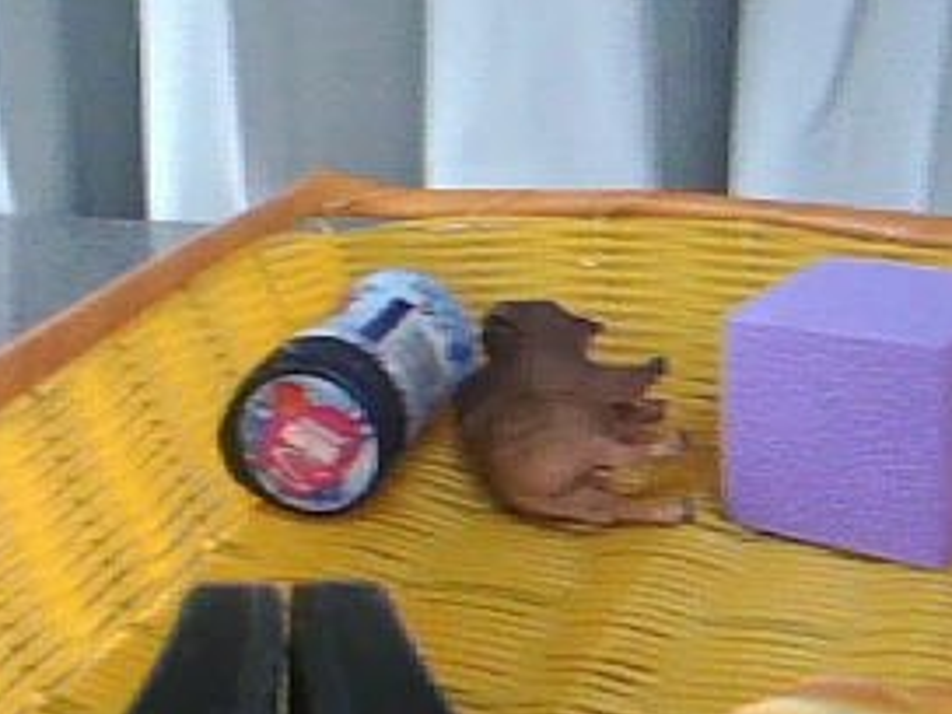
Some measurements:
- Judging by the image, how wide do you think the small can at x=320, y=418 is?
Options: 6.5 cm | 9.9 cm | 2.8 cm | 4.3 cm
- 4.3 cm
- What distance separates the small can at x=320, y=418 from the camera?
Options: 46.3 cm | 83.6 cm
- 46.3 cm
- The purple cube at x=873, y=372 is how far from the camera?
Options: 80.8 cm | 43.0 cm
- 43.0 cm
